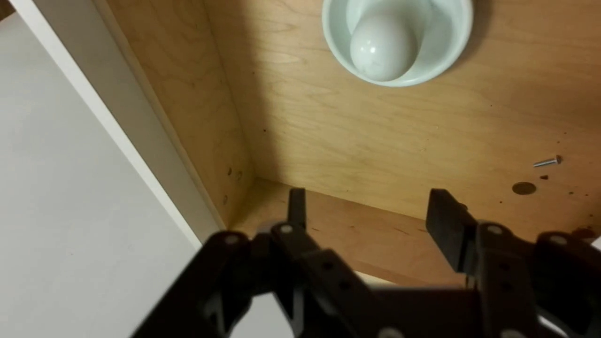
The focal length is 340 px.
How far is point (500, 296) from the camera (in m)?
0.08
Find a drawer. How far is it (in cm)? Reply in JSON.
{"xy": [375, 137], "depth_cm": 33.8}
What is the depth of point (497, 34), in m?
0.23
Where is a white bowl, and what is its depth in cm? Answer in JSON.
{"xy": [446, 38], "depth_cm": 21.8}
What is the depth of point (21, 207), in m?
0.58
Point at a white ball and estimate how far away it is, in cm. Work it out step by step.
Position in the image: (383, 49)
Opposite edges: (350, 47), (416, 47)
Size in pixels = 416 - 350 = 66 px
Actual size ≈ 3.8 cm
Depth = focal length × actual size / size in pixels = 340 × 3.8 / 66 = 19.6 cm
